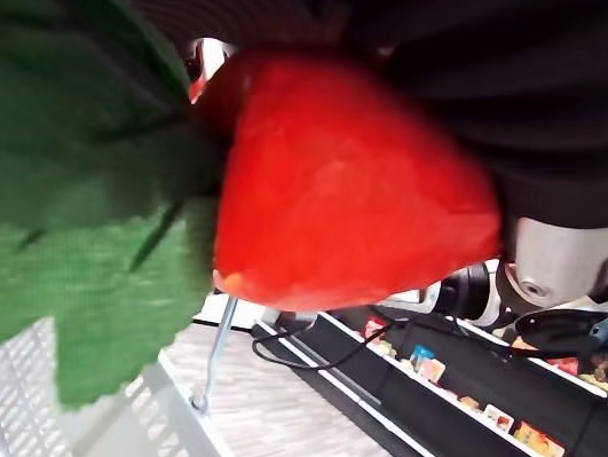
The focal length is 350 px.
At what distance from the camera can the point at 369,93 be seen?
0.203ft

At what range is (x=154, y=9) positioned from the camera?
0.07 m

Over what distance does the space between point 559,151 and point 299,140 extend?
40mm

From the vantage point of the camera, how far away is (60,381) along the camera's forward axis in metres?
0.08

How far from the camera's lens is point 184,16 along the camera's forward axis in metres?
0.07

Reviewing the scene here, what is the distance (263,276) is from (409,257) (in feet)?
0.10

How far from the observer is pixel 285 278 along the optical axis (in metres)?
0.07

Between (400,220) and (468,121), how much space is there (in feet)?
0.07

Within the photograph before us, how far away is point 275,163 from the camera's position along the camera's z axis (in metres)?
0.06

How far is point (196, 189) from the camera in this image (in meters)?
0.07

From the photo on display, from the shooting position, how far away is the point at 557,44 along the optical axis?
41 mm

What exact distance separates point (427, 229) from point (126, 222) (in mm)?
60

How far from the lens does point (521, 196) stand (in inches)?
2.45

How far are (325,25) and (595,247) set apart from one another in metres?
0.07

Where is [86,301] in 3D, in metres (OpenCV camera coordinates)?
(-0.048, 0.016, 0.074)

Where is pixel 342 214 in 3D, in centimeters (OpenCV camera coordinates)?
(0.7, -0.3, 6.4)

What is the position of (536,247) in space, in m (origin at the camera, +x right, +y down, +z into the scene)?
(0.047, 0.004, 0.072)

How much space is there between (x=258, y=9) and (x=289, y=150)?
28 mm
